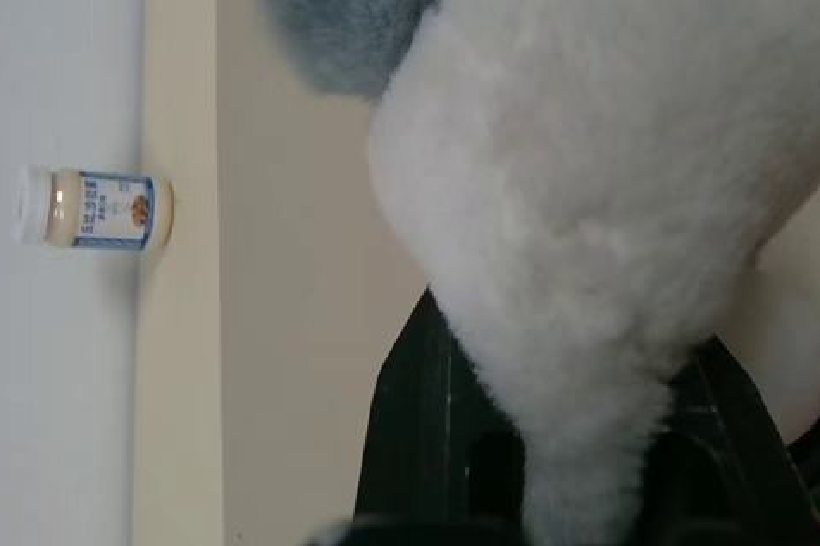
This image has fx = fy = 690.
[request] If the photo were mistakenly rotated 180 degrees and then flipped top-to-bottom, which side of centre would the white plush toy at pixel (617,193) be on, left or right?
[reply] left
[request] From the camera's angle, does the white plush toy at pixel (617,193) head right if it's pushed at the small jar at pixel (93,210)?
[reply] no
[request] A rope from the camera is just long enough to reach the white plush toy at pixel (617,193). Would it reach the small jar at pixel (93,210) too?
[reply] no
